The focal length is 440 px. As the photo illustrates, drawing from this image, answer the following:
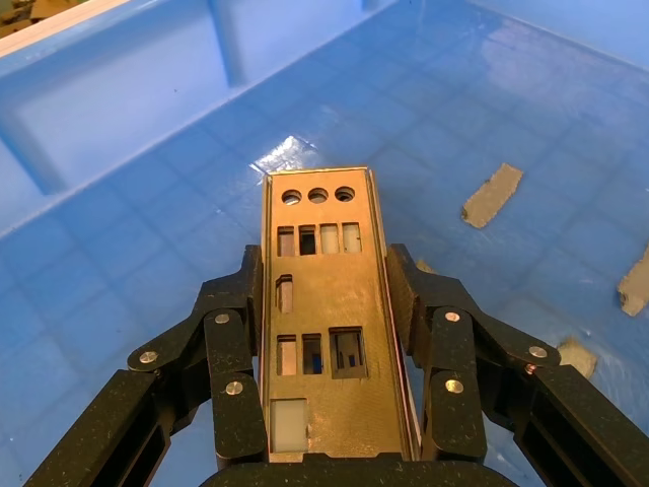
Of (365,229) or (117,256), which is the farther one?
(117,256)

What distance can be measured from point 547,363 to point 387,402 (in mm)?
48

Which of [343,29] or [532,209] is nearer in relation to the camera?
[532,209]

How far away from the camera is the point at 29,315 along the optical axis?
18.8 cm

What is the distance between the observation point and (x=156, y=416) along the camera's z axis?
3.82 inches

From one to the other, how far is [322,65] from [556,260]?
0.181m

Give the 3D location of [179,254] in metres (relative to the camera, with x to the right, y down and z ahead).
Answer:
(-0.069, 0.005, 0.205)

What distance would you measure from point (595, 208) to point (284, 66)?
0.636 feet

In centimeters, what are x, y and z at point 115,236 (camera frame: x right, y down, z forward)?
(-10.4, -0.3, 21.2)

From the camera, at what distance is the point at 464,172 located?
0.755 ft

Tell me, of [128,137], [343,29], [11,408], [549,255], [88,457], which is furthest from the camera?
[343,29]

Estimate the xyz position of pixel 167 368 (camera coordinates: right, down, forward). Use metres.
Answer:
(-0.037, 0.030, 0.101)

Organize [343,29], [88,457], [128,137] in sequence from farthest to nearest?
[343,29] → [128,137] → [88,457]

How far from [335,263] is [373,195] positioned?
3.5cm

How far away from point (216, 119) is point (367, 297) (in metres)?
0.159

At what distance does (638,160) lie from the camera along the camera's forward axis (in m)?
0.231

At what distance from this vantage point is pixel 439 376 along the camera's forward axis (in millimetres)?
96

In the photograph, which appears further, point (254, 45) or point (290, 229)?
point (254, 45)

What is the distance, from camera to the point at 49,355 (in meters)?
0.177

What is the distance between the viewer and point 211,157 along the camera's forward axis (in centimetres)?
24.1

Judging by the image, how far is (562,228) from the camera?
8.21 inches

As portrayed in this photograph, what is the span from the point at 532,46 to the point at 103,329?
299mm

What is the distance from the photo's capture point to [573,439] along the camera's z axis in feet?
0.290
